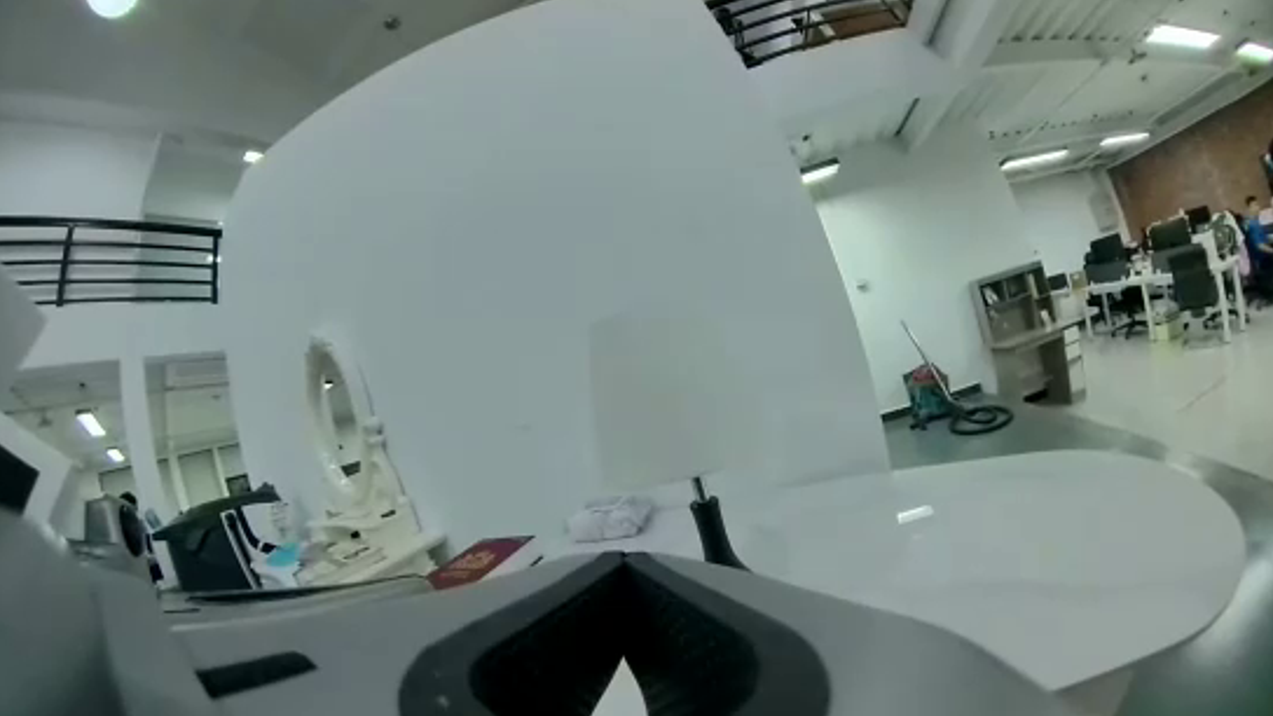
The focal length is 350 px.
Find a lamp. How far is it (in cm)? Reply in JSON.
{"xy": [672, 403], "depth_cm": 31.8}
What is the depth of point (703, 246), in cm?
66.8
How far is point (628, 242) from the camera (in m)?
0.724
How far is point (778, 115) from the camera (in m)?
2.092
